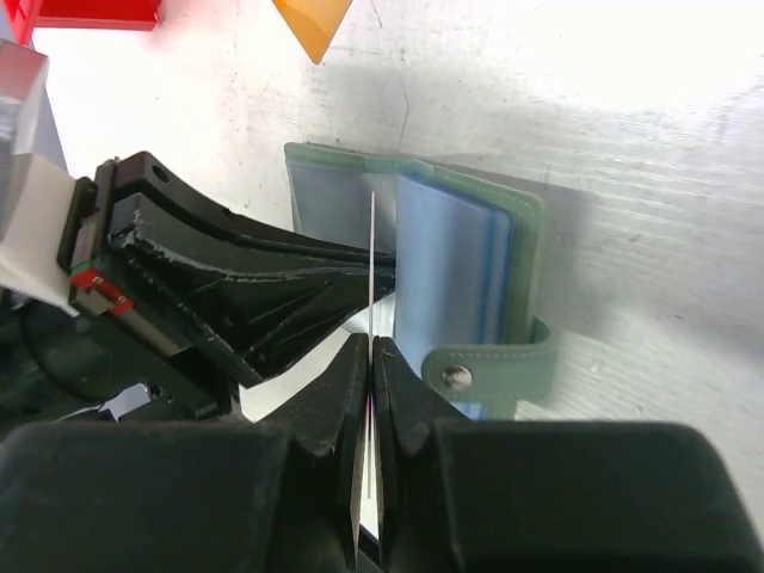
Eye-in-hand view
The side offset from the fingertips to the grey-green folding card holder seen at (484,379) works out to 0.040 metres right.
